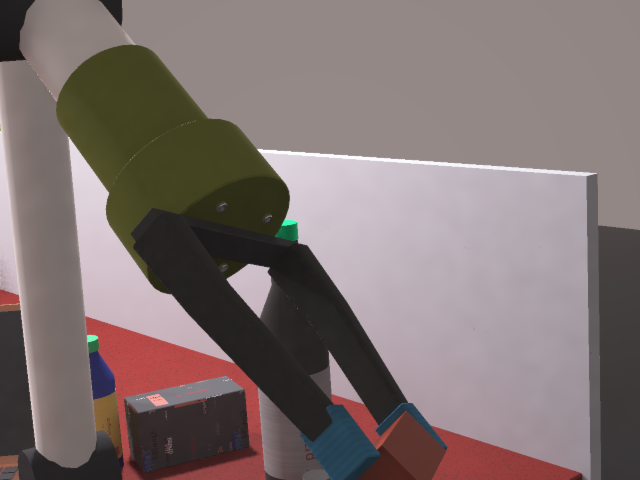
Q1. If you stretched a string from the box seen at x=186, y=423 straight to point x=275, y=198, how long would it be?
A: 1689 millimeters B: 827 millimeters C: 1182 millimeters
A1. B

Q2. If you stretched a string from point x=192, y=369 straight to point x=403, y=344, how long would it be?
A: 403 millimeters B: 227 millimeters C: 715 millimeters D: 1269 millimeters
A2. A

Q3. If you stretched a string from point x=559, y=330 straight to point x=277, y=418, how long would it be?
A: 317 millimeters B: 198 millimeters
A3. A

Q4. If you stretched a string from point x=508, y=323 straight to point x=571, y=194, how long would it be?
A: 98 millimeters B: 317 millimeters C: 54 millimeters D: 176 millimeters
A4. D

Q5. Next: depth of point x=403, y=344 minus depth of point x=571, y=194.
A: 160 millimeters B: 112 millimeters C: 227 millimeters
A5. C

